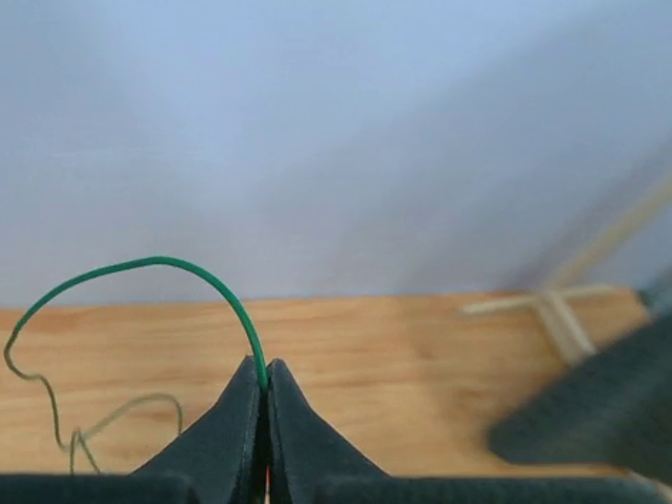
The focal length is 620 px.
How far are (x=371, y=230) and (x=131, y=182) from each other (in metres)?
0.270

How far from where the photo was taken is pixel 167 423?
60.3 centimetres

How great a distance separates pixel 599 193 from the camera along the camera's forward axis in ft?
2.435

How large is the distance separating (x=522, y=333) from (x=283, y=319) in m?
0.334

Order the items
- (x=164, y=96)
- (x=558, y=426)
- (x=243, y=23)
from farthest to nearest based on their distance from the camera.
(x=558, y=426)
(x=164, y=96)
(x=243, y=23)

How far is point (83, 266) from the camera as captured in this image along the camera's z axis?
0.603 meters

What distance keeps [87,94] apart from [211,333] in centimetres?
32.0

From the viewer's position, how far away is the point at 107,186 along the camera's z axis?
0.522 metres

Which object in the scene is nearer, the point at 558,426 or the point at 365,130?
the point at 365,130

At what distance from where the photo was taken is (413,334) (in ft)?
2.561

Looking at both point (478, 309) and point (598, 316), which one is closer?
point (478, 309)

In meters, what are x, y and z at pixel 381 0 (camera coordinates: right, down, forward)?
(0.031, -0.177, 0.449)

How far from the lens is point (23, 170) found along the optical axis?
1.580 ft

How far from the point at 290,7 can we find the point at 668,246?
27.12 inches

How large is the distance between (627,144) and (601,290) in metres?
0.317

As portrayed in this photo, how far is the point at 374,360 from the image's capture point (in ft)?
2.419

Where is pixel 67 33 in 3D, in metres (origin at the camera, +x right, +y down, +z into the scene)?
(-0.180, -0.146, 0.399)

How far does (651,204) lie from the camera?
2.390ft

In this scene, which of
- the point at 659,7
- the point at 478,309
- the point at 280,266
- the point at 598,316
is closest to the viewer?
the point at 659,7

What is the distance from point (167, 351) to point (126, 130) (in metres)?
0.266

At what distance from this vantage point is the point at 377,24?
46.4cm

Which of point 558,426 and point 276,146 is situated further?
point 558,426

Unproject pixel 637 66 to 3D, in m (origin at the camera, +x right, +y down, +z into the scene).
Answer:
(0.263, -0.163, 0.581)
